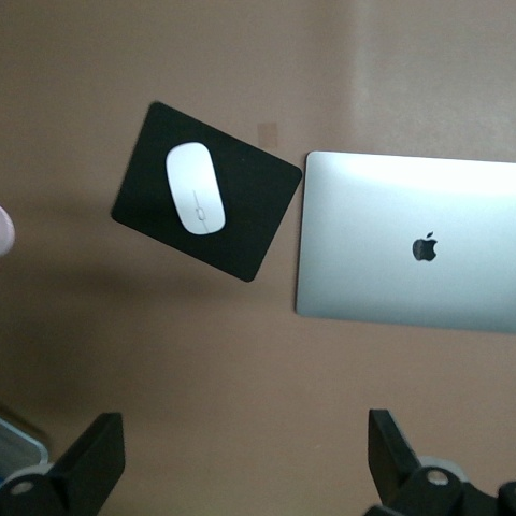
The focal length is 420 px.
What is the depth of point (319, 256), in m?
0.53
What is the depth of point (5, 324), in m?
0.59
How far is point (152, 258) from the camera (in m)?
0.55
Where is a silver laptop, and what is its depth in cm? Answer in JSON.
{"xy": [415, 241], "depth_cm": 51.1}
